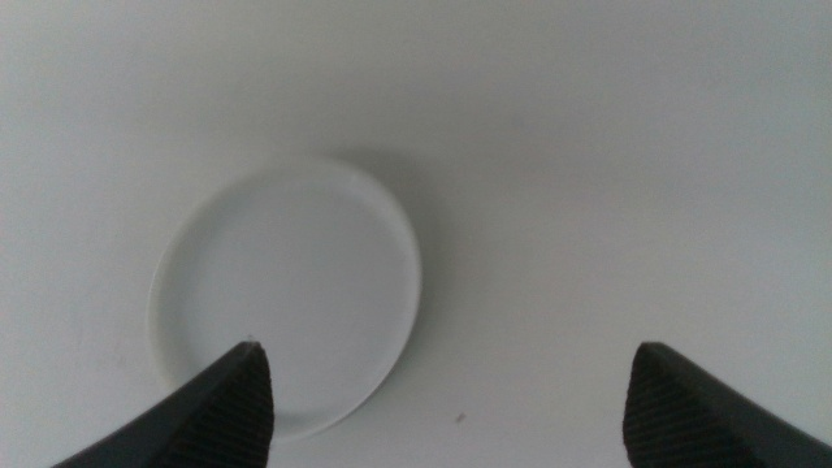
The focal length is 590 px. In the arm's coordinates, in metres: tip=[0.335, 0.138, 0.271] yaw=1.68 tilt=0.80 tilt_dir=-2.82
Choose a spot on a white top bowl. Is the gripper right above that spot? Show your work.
White top bowl: at (287, 293)
Going straight down, the gripper lands at: (518, 466)
Error right in the image: about -0.157 m
Error up in the image: about 0.115 m
Image right, in the arm's axes = (cos(yaw), sin(yaw)) = (cos(1.68), sin(1.68)) = (-0.109, 0.994)
Image up, in the arm's axes = (-sin(yaw), cos(yaw)) = (-0.994, -0.109)
Move = error right * image right + error up * image up = -0.157 * (-0.109, 0.994) + 0.115 * (-0.994, -0.109) = (-0.097, -0.169) m
Target = tip + move = (0.335, 0.138) + (-0.097, -0.169) = (0.238, -0.031) m
Distance to move = sqrt((-0.097)^2 + (-0.169)^2) = 0.195 m
Lined up (within 0.02 m)? 0.195 >= 0.02, so no
